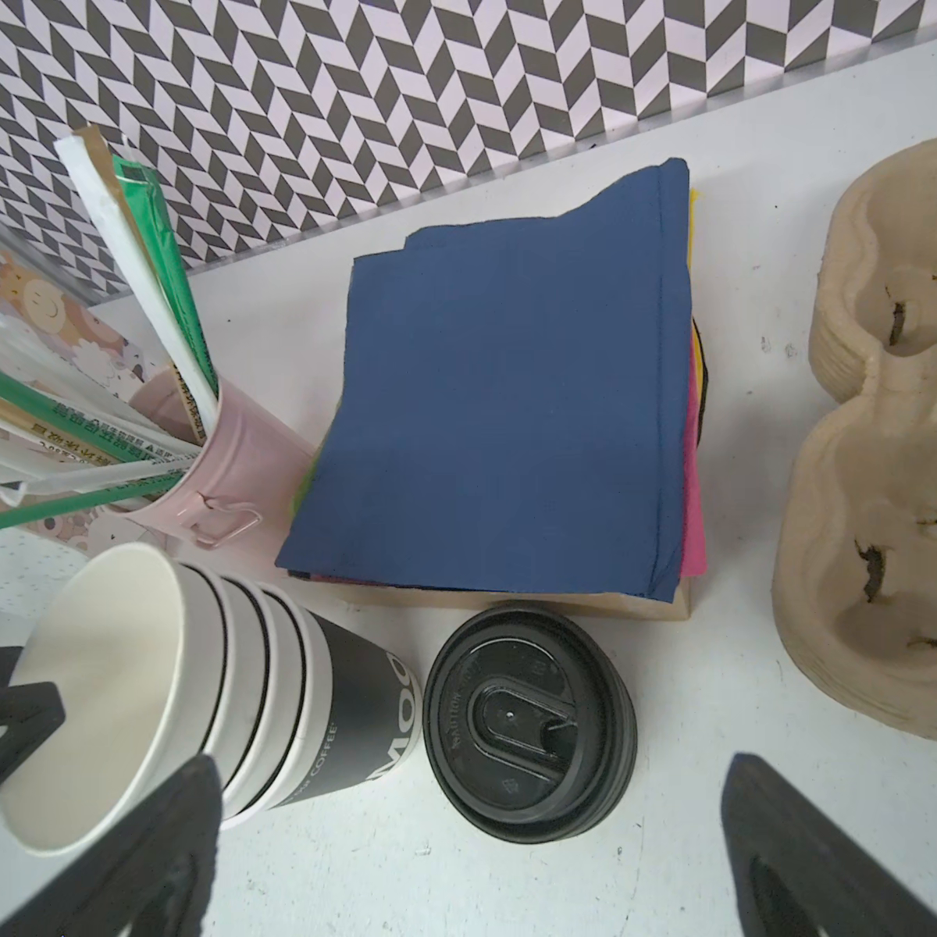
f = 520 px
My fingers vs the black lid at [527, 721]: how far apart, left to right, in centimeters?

My estimate is 3 cm to the right.

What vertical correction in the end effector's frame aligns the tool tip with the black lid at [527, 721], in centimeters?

You'd move 9 cm down.

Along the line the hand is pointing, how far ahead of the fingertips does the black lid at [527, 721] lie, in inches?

About 4 in, forward only.

